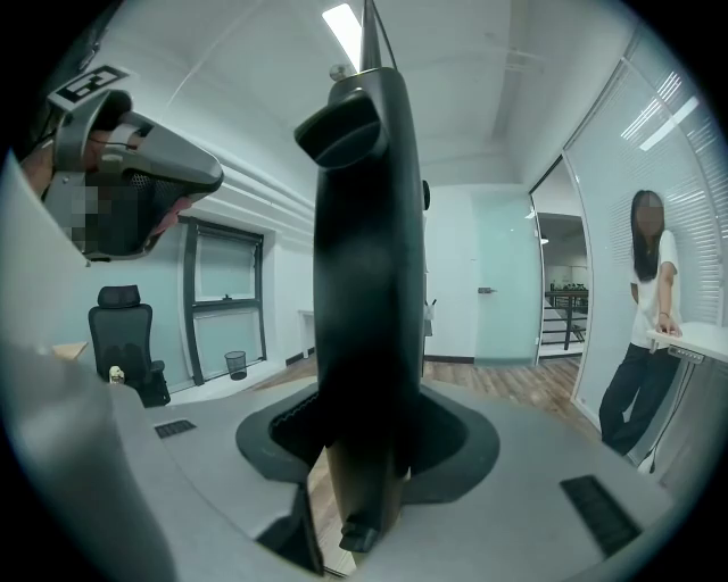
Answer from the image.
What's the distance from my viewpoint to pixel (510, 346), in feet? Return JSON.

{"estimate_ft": 6.0}

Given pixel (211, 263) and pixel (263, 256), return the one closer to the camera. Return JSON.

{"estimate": "pixel (211, 263)"}

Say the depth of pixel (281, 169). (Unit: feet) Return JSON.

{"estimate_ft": 6.1}

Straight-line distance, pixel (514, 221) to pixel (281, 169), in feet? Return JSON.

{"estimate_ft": 10.4}

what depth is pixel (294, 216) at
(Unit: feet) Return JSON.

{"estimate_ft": 7.0}

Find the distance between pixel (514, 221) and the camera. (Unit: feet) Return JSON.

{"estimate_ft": 5.8}

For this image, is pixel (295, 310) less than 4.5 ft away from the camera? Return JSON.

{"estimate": false}

